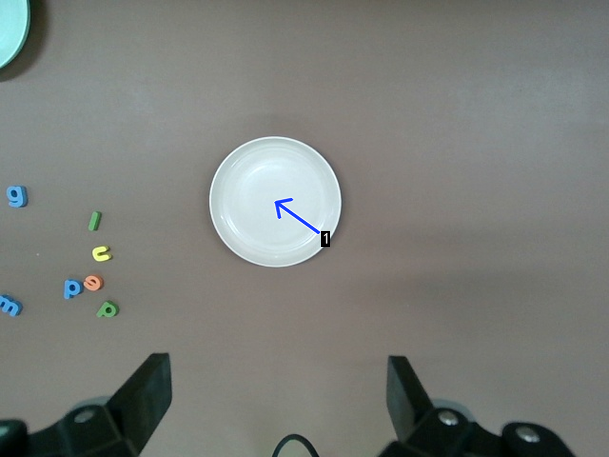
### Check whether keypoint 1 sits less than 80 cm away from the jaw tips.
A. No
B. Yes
B

